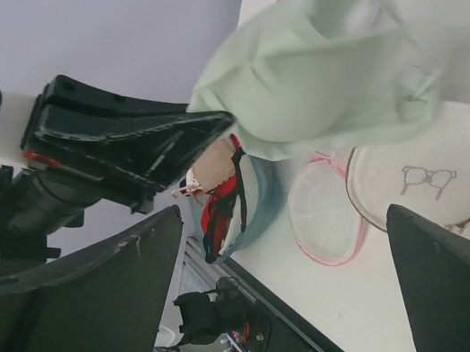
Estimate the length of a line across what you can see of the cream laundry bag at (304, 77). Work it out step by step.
Real span ~ 12.9 cm
Edges: (262, 12), (349, 146)
Span in pixels = sqrt((349 - 262)**2 + (146 - 12)**2) = 160 px
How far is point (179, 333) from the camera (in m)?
0.600
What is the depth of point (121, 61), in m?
0.763
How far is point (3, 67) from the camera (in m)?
0.644
